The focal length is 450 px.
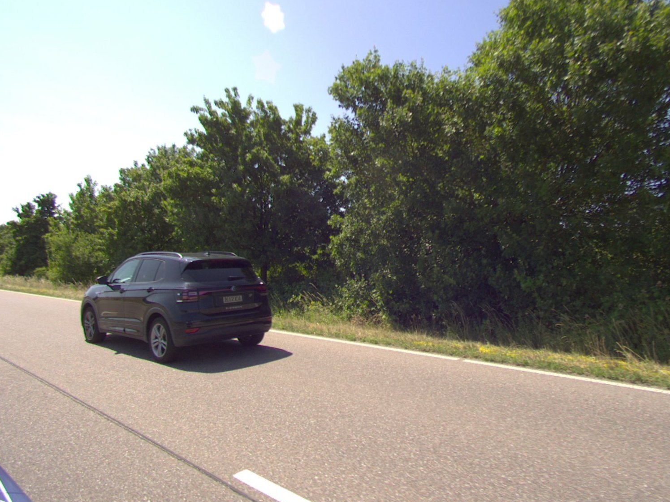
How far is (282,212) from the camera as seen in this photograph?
1487 cm

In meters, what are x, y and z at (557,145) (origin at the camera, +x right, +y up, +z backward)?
(4.04, 1.86, -7.97)

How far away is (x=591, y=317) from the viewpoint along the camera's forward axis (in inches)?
325

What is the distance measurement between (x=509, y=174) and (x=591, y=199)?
1.56m

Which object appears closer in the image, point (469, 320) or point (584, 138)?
point (584, 138)

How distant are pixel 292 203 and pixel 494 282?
25.8ft

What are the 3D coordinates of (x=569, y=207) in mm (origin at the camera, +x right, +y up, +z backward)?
(4526, 812, -8478)

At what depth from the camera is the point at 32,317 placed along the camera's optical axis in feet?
40.3

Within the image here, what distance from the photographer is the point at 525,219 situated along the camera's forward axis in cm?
961

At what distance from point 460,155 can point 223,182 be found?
30.7 feet

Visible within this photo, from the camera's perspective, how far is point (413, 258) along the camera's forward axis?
11180 mm

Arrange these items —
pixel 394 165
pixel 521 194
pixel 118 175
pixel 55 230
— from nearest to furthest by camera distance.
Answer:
pixel 521 194 → pixel 394 165 → pixel 118 175 → pixel 55 230

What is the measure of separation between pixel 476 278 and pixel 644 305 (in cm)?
304

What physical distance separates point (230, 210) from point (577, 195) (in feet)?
34.0

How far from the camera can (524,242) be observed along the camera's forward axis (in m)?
10.6

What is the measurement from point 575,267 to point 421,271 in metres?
3.27

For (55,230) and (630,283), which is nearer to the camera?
(630,283)

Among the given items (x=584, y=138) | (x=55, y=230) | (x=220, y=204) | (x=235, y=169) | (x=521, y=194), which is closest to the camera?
(x=584, y=138)

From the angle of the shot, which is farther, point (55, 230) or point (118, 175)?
point (55, 230)

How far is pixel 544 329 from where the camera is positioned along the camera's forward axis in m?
8.64

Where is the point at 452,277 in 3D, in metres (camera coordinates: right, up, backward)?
(2.57, -0.56, -9.63)

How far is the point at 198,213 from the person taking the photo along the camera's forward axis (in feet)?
53.3

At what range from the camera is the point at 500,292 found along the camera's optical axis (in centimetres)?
1006
